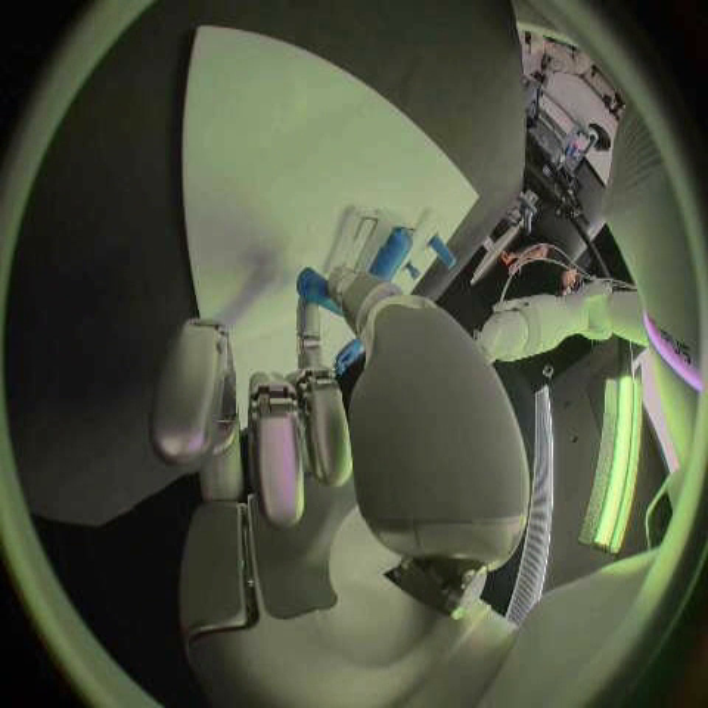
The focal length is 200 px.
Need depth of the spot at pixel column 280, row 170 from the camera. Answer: The camera is 0.082 metres from the spot at pixel column 280, row 170.
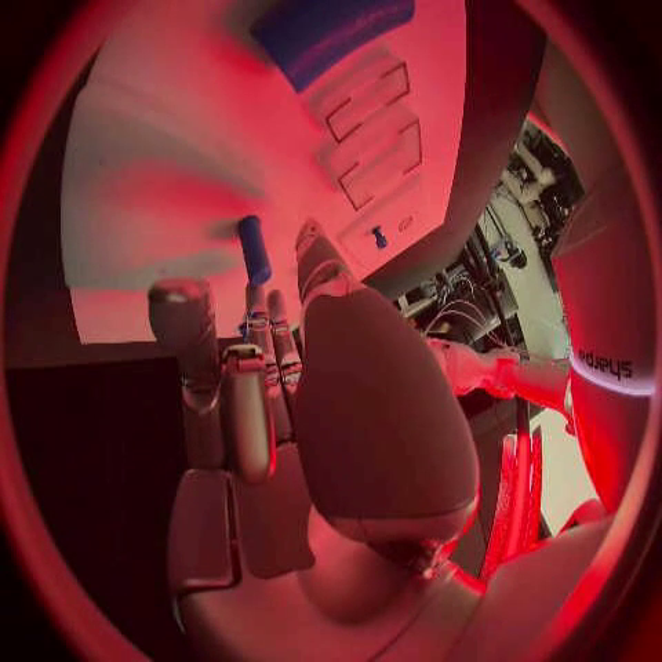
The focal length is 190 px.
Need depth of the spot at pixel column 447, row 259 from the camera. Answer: The camera is 0.534 metres from the spot at pixel column 447, row 259.
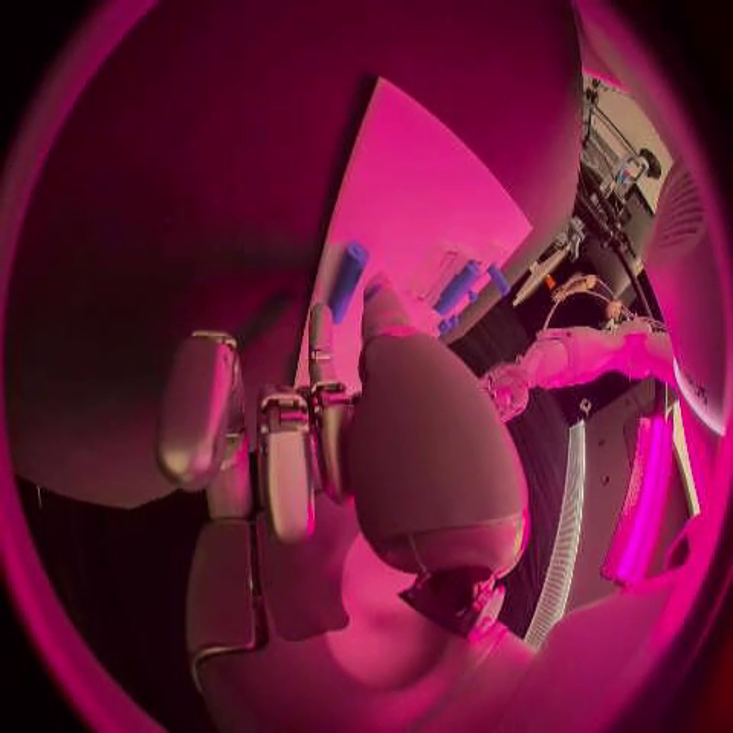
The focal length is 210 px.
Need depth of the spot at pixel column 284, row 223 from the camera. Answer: The camera is 0.084 metres from the spot at pixel column 284, row 223.
